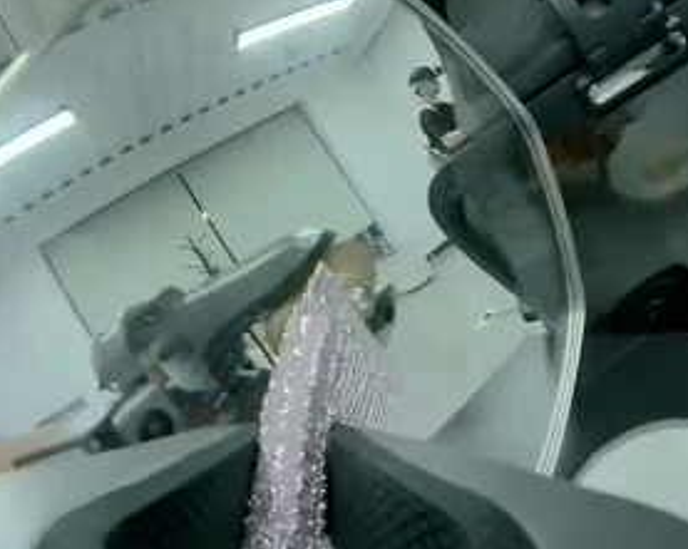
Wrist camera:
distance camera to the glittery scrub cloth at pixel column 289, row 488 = 0.1m
